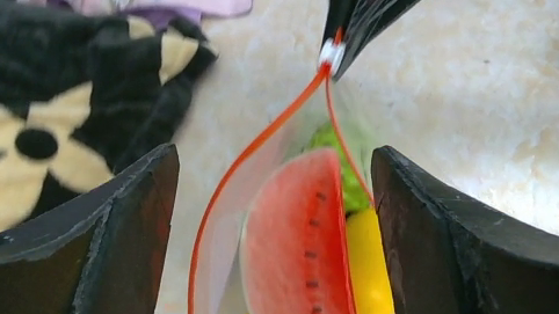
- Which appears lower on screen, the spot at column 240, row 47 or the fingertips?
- the fingertips
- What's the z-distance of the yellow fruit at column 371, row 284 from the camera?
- 12.3 inches
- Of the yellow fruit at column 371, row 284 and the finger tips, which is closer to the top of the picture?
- the finger tips
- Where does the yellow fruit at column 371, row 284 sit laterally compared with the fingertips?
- right: 2.7 inches
